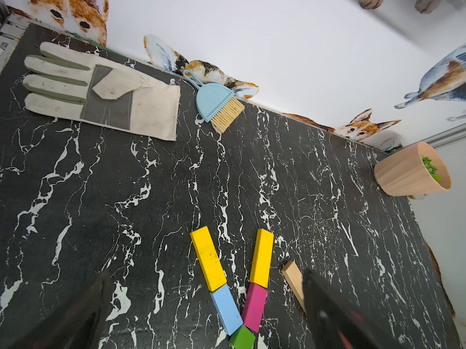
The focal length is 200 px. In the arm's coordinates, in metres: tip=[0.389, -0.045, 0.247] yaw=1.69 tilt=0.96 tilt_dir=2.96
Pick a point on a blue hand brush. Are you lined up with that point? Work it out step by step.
Blue hand brush: pixel (215, 101)
Spot straight below the gripper: (145, 270)
Gap right in the picture ≈ 0.109 m
Gap up in the picture ≈ 0.329 m
Picture right, in the arm's axes = (cos(yaw), sin(yaw)) = (cos(1.69), sin(1.69)) = (-0.119, 0.993)
Picture up, in the arm's axes = (-sin(yaw), cos(yaw)) = (-0.993, -0.119)
Move = gap right * picture right + gap up * picture up = 0.109 * (-0.119, 0.993) + 0.329 * (-0.993, -0.119) = (-0.340, 0.069) m
Target = tip + move = (0.389, -0.045) + (-0.340, 0.069) = (0.049, 0.024) m
Distance to move = sqrt((-0.340)^2 + 0.069^2) = 0.347 m
Lined up (within 0.02 m)? 0.347 >= 0.02, so no
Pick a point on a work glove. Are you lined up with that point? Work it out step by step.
Work glove: pixel (104, 94)
Spot straight below the gripper: (145, 270)
Gap right in the picture ≈ -0.108 m
Gap up in the picture ≈ 0.268 m
Picture right, in the arm's axes = (cos(yaw), sin(yaw)) = (cos(1.69), sin(1.69)) = (-0.119, 0.993)
Picture up, in the arm's axes = (-sin(yaw), cos(yaw)) = (-0.993, -0.119)
Move = gap right * picture right + gap up * picture up = -0.108 * (-0.119, 0.993) + 0.268 * (-0.993, -0.119) = (-0.253, -0.139) m
Target = tip + move = (0.389, -0.045) + (-0.253, -0.139) = (0.136, -0.184) m
Distance to move = sqrt((-0.253)^2 + (-0.139)^2) = 0.289 m
Lined up (within 0.02 m)? 0.289 >= 0.02, so no
